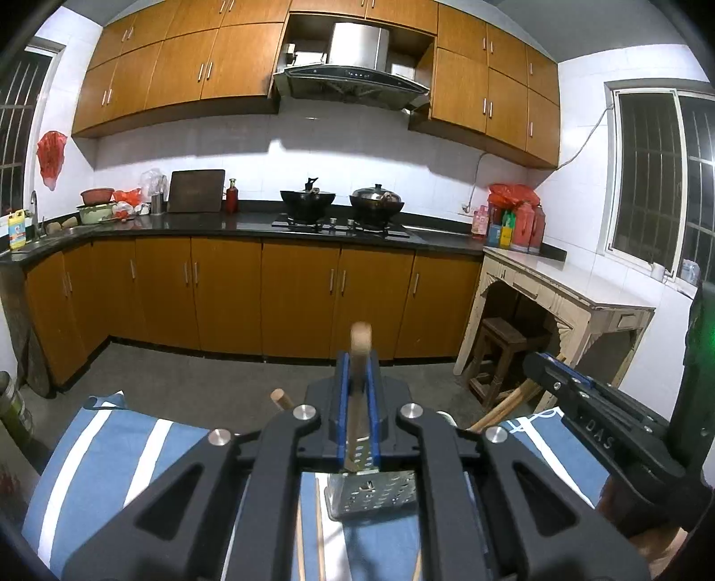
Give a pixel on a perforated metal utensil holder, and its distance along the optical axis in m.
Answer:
(373, 496), 0.236 m

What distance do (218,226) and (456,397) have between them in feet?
5.23

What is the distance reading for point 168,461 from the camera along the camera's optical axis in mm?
270

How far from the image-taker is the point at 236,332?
141.3 centimetres

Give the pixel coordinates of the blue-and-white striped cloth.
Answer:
(111, 447)

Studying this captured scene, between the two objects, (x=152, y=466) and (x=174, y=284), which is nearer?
(x=152, y=466)

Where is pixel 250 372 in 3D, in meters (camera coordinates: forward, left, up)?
(1.416, 0.599, -0.453)

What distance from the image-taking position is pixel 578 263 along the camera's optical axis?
1.44 m

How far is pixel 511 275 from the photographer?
1.16 metres

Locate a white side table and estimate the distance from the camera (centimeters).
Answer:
[571,291], 78.0 centimeters

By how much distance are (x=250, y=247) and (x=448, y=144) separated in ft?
5.12

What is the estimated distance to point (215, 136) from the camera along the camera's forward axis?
1.49m

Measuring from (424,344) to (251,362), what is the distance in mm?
1048

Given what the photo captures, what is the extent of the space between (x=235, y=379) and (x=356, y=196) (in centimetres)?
123.0

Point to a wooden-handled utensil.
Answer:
(359, 342)

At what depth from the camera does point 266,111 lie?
1.45m

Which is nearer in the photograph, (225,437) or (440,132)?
(225,437)

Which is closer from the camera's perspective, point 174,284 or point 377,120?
point 174,284

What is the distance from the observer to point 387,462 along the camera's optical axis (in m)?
0.07

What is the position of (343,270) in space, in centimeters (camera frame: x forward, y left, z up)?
(136.9, 6.5, 10.7)

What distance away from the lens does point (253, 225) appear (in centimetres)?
132.8
